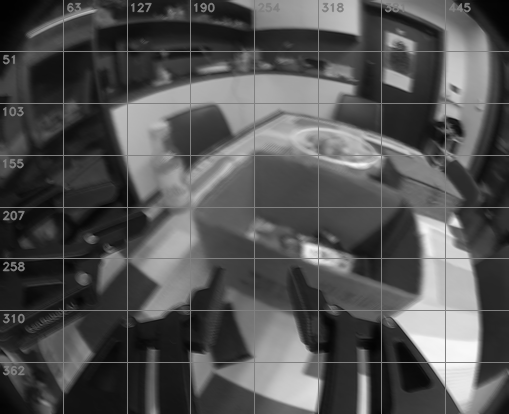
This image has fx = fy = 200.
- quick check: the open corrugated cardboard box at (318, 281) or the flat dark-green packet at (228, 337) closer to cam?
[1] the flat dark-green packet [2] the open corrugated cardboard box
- [2] the open corrugated cardboard box
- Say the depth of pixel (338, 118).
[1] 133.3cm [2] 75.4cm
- [1] 133.3cm
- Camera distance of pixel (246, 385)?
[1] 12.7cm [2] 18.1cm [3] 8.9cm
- [2] 18.1cm
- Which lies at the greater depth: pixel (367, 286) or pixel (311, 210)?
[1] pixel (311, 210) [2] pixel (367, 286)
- [1] pixel (311, 210)
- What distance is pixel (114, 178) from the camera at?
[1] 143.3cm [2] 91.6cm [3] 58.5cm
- [2] 91.6cm
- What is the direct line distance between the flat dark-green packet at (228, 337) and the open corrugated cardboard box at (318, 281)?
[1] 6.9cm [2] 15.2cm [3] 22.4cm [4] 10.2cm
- [2] 15.2cm
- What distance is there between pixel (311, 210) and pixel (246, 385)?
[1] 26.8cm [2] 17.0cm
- [1] 26.8cm
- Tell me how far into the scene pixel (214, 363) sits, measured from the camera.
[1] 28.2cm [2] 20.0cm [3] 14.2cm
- [2] 20.0cm
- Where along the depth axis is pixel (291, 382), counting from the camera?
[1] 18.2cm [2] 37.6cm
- [1] 18.2cm
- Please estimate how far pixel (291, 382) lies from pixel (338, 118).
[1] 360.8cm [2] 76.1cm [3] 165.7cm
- [3] 165.7cm
